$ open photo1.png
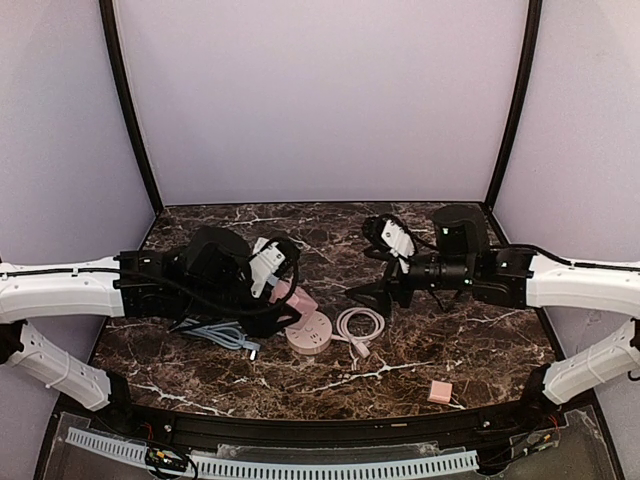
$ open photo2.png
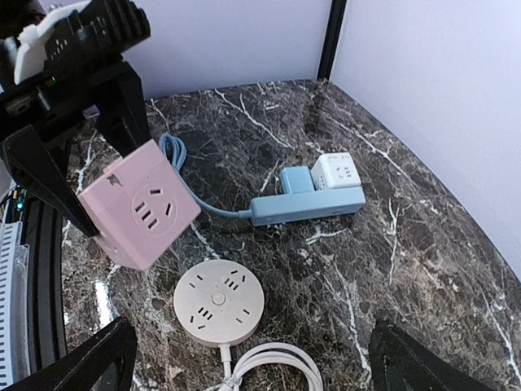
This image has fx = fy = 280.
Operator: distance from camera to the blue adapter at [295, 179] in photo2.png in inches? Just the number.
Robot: 15.4
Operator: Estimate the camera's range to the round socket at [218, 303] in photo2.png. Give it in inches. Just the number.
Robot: 11.3
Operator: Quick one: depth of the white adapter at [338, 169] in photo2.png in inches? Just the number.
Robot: 15.8
